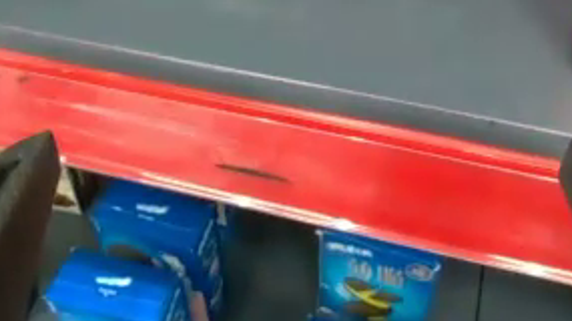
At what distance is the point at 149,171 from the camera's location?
241 mm

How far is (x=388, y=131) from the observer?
20.6cm

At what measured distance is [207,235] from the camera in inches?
21.26

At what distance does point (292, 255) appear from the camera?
63.7 cm

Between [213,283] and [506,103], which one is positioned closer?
[506,103]

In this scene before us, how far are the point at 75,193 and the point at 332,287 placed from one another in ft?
0.903

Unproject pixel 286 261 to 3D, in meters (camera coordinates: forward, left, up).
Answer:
(0.633, 0.000, -0.098)

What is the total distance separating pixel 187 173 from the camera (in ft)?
0.773

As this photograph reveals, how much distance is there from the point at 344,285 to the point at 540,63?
359mm

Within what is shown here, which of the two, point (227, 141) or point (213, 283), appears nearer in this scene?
point (227, 141)

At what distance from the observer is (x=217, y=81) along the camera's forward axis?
0.741 feet

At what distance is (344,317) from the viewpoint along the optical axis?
57.9 cm

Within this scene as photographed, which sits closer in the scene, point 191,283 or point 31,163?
point 31,163

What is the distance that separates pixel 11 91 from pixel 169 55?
65 millimetres

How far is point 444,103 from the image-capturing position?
209mm

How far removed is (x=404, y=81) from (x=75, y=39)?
4.68 inches

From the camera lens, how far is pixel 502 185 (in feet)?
0.657

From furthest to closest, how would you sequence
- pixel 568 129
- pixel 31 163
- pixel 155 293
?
pixel 155 293 > pixel 568 129 > pixel 31 163

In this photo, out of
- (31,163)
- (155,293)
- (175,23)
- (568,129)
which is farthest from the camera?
(155,293)

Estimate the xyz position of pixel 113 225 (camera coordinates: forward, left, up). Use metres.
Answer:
(0.540, 0.143, -0.054)

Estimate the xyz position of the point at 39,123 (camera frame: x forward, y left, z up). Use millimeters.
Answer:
(246, 94, 14)

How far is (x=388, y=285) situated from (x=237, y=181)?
0.332m

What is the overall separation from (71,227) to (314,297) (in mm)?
257
